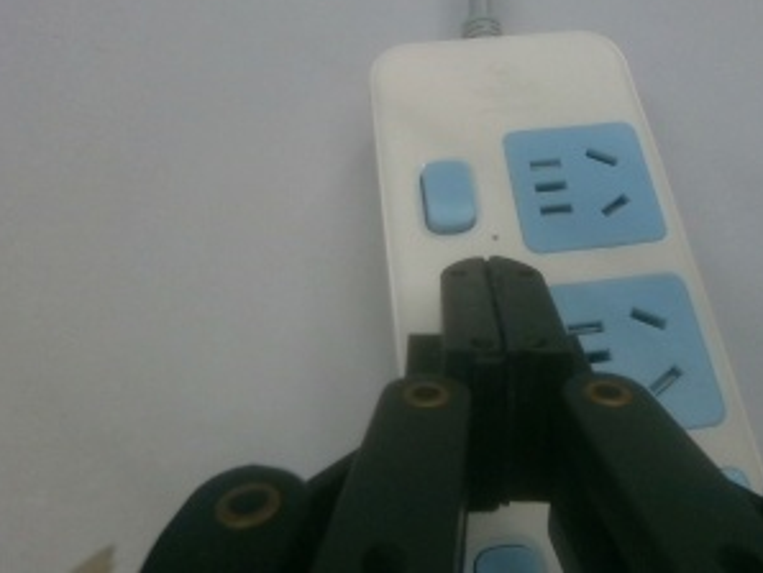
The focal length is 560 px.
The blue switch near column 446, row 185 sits 13 cm from the camera.
